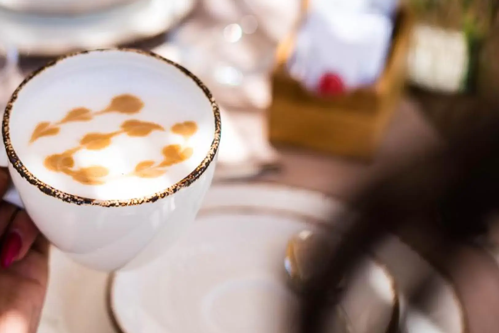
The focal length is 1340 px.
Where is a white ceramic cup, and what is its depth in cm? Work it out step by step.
Position in the image: (92, 216)
Endpoints: (9, 98), (182, 233)
Size in the image = √((182 - 9)² + (233 - 98)²) = 219 px
Physical size ≈ 11.3 cm
Depth = focal length · physical size / size in the image = 1340 · 11.3 / 219 = 69.1 cm
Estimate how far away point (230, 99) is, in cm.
94.8
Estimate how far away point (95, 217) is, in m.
0.672
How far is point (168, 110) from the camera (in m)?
0.728
